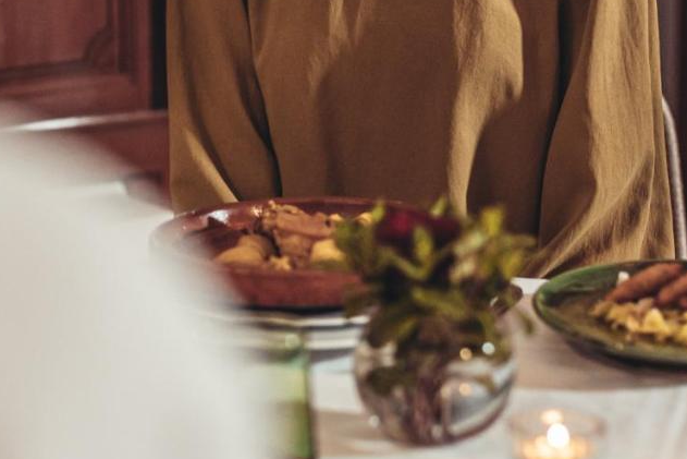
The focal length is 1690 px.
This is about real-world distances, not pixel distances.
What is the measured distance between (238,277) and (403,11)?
0.64 m

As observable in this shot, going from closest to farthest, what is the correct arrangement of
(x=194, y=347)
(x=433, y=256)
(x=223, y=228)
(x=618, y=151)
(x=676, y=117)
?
1. (x=194, y=347)
2. (x=433, y=256)
3. (x=223, y=228)
4. (x=618, y=151)
5. (x=676, y=117)

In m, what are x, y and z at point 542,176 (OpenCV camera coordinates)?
(0.21, -0.06, 1.82)

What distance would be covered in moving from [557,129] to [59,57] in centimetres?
130

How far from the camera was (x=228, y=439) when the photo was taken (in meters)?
0.31

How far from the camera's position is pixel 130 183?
2912 millimetres

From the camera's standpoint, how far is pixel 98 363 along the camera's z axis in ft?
0.97

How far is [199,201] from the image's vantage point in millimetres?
1849

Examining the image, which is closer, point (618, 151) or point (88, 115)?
point (618, 151)

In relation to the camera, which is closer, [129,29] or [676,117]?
[129,29]

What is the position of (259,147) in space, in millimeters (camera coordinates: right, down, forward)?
(-94, -91, 1883)

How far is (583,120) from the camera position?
174 cm

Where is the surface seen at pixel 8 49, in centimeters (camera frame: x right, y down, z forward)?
(-55, -30, 277)

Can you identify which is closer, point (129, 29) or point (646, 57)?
point (646, 57)

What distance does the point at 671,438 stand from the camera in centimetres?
112

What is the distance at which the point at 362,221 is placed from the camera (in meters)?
1.35

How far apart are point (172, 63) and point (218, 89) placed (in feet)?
0.23

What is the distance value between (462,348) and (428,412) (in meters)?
0.05

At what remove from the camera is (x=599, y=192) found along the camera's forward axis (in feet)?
5.64

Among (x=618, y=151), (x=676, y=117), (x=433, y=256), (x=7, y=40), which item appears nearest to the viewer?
(x=433, y=256)

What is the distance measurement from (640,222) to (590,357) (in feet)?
1.69

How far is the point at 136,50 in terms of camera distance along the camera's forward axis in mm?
2914

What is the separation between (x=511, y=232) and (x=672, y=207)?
19 cm
